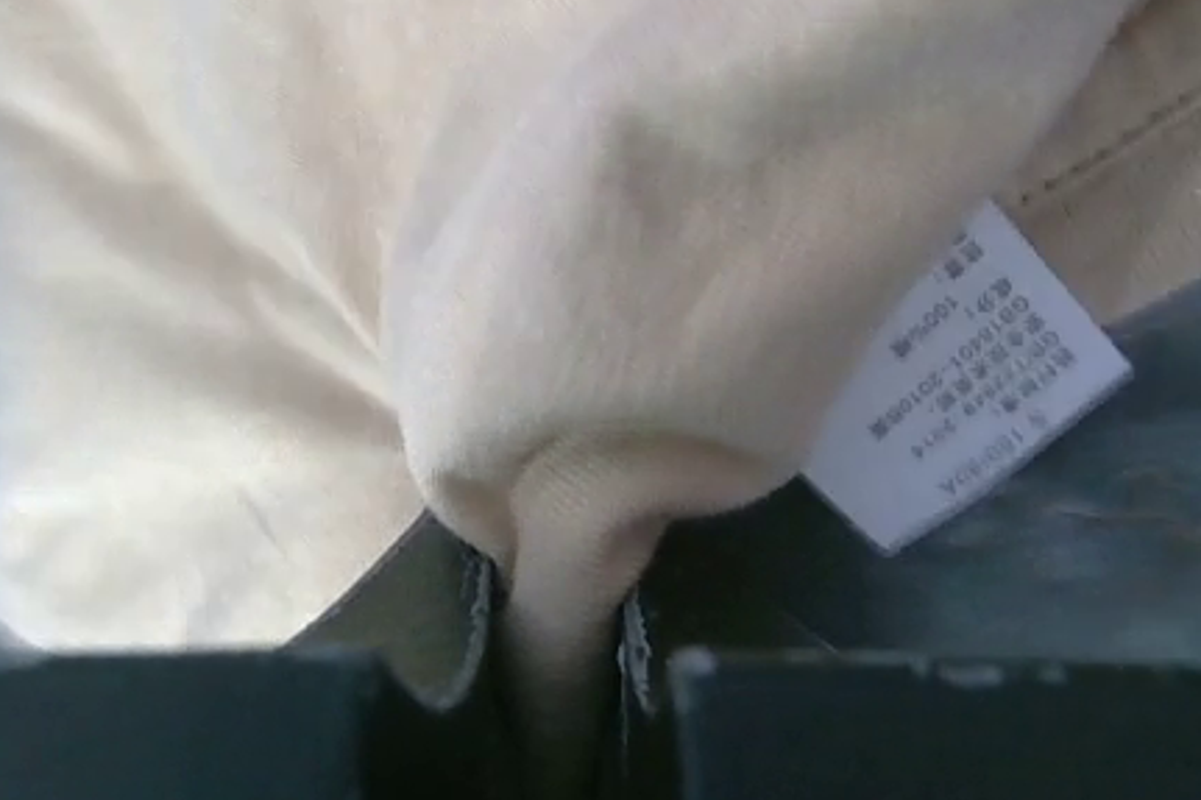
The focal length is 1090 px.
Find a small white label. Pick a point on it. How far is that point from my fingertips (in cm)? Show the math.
Where the fingertips would meet: at (568, 445), depth ≈ 14.9 cm
Small white label: at (987, 360), depth ≈ 11.7 cm
Ahead = object depth − fingertip depth = 11.7 − 14.9 = -3.2 cm
Right of the fingertips ≈ 4.5 cm
Down from the fingertips ≈ -1.3 cm
Straight-line distance = √(ahead² + right² + down²) = √((-3.2)² + 4.5² + (-1.3)²) = 5.7 cm
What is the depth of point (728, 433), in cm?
10.6
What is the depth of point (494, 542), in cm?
9.6
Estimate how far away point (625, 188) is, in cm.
10.0
